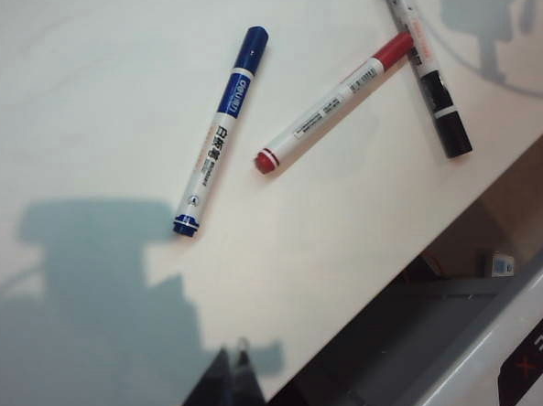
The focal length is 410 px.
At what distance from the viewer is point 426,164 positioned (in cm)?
30.2

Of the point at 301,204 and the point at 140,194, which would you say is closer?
the point at 140,194

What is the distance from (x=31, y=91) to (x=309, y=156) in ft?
0.583

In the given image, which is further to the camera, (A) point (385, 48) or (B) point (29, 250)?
(A) point (385, 48)

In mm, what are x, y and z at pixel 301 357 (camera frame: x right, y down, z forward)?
(19, 99, 266)

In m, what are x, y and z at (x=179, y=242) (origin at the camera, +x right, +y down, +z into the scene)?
(-0.058, 0.025, 0.260)

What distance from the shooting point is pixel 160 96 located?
269 mm

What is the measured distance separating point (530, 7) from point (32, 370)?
1.453 ft

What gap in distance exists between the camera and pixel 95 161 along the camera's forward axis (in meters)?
0.256

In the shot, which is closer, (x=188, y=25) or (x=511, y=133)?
(x=188, y=25)

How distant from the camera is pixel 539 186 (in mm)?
1239

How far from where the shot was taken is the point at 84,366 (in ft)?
0.788

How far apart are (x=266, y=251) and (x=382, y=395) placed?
1.271ft

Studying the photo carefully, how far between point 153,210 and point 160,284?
46 millimetres

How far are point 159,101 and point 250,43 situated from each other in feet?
0.231

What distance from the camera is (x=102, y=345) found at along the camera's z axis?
0.243 metres

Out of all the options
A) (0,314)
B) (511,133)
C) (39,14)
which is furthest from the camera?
(511,133)

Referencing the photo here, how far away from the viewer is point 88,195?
0.253 metres

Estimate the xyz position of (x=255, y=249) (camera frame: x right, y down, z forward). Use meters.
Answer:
(-0.010, 0.030, 0.269)

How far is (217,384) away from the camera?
85mm

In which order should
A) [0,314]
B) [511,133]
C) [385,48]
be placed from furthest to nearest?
[511,133]
[385,48]
[0,314]

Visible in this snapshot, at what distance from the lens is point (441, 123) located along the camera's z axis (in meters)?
0.303

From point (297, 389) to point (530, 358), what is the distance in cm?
60.4
